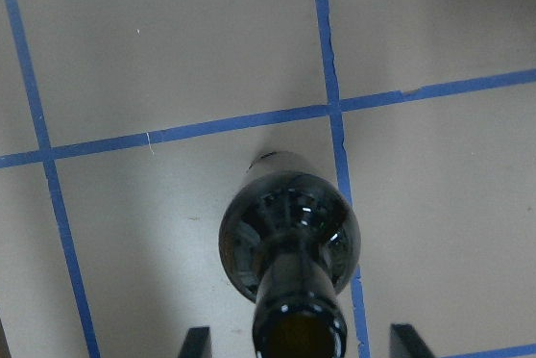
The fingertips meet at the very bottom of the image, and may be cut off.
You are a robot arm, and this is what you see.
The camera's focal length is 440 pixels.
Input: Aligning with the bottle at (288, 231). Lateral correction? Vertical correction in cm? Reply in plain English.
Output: 0.2 cm left and 3.4 cm up.
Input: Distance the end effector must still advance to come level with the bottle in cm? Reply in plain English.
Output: I'd say 3.8 cm.
